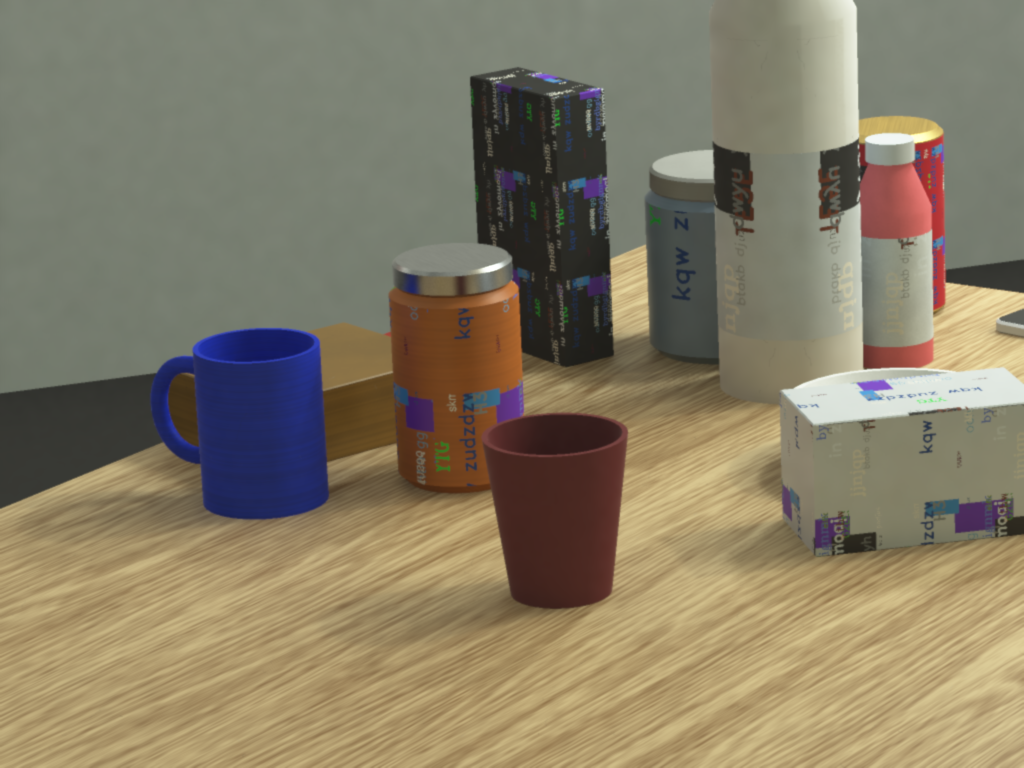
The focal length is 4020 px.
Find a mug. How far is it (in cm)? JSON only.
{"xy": [253, 421], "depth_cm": 224.3}
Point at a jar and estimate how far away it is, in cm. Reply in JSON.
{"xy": [453, 361], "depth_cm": 226.1}
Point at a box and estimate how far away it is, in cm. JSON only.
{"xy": [903, 461], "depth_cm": 215.1}
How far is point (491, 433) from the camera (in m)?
2.109
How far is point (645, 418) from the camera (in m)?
2.412
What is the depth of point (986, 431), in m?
2.156
